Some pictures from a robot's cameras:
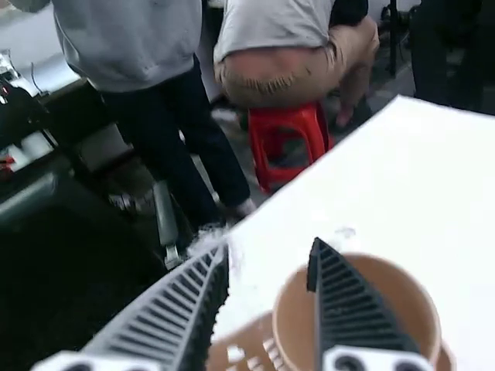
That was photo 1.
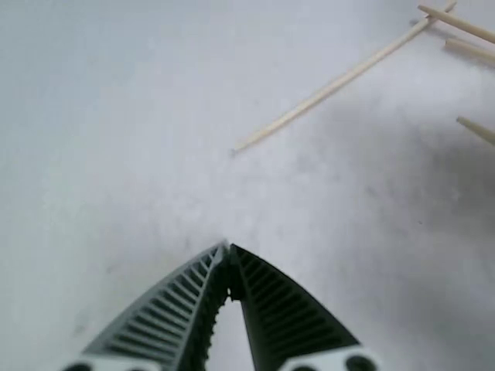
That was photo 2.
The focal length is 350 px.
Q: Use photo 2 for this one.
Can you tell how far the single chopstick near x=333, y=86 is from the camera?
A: The depth is 9.7 inches.
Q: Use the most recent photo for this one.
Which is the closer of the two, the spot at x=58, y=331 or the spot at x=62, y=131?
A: The spot at x=58, y=331 is closest.
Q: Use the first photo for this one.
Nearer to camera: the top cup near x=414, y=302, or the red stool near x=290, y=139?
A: The top cup is closest.
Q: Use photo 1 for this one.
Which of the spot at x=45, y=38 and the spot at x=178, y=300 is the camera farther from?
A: The spot at x=45, y=38 is the farther one.
